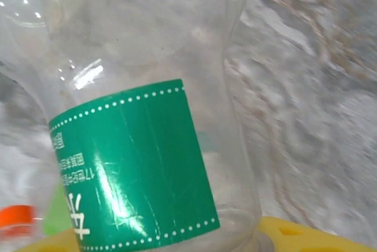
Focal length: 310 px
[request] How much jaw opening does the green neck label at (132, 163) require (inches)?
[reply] 1.1
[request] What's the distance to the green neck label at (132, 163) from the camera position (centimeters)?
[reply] 5.8
